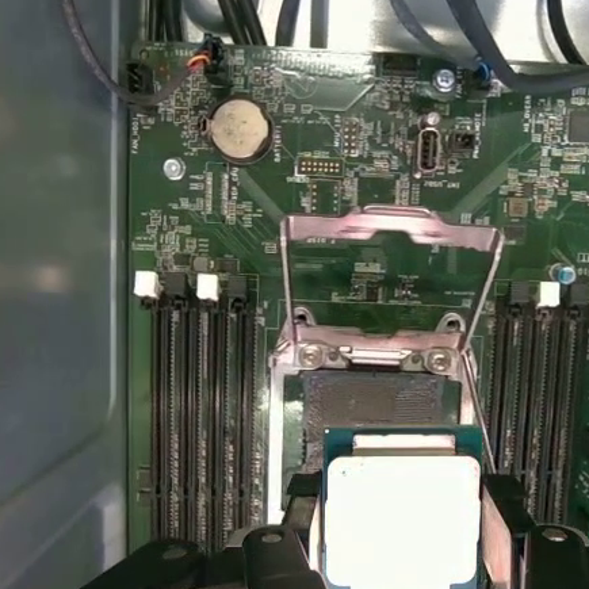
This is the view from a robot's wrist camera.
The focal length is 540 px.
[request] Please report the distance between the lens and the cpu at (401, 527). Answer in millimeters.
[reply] 143 mm
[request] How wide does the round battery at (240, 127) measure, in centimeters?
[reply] 2.4 cm
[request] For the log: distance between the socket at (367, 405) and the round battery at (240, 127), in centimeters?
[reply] 10.9 cm
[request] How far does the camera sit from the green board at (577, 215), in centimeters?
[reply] 19.8 cm
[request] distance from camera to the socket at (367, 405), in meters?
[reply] 0.199 m
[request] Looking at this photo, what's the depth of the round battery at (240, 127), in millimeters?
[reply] 186 mm
